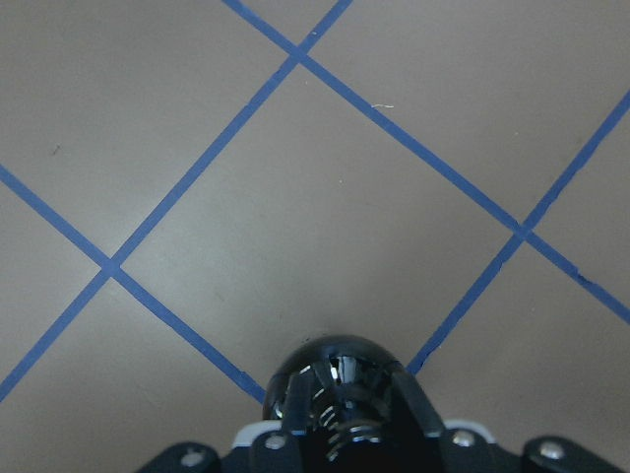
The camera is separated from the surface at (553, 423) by 36.0 cm.
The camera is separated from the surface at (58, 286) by 37.1 cm.
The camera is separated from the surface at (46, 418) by 36.2 cm.
